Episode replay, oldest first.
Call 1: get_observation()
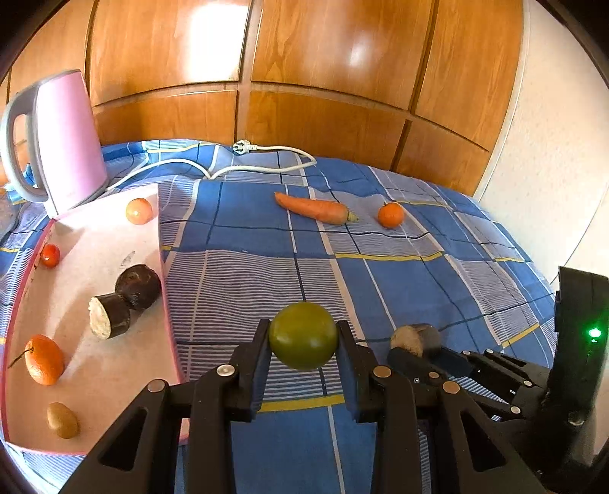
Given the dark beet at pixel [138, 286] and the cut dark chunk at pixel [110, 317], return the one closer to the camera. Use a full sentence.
The nearer to the camera, of the dark beet at pixel [138, 286] and the cut dark chunk at pixel [110, 317], is the cut dark chunk.

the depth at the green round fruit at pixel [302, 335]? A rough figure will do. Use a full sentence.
The depth of the green round fruit at pixel [302, 335] is 10 cm.

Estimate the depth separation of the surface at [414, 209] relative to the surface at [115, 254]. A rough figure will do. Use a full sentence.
Relative to the surface at [115, 254], the surface at [414, 209] is further back by 20 cm.

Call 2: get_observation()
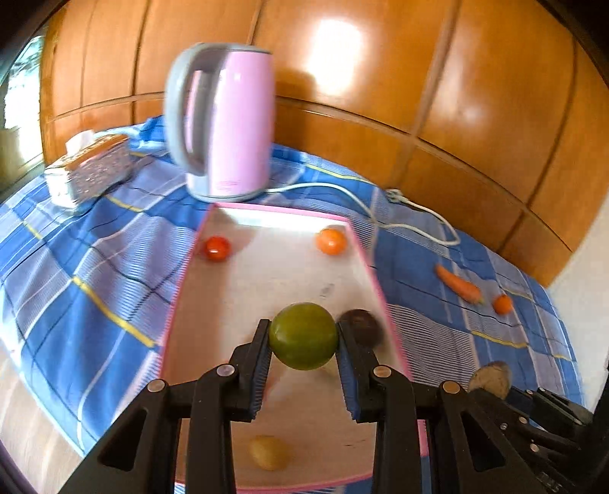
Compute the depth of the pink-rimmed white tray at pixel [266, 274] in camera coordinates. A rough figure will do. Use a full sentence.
The pink-rimmed white tray at pixel [266, 274] is at a depth of 25 cm.

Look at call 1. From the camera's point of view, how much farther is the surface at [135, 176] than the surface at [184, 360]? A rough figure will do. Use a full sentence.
The depth of the surface at [135, 176] minus the depth of the surface at [184, 360] comes out to 18 cm.

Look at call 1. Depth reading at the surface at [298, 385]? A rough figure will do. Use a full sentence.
In camera coordinates, the surface at [298, 385] has a depth of 15 cm.

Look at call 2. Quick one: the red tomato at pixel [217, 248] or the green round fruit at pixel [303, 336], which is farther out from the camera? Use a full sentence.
Out of the green round fruit at pixel [303, 336] and the red tomato at pixel [217, 248], the one further from the camera is the red tomato.

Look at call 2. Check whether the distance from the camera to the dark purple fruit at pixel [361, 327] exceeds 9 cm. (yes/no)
Yes

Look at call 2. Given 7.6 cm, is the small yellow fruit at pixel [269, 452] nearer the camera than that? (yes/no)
No

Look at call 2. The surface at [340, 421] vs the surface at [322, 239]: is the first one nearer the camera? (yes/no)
Yes

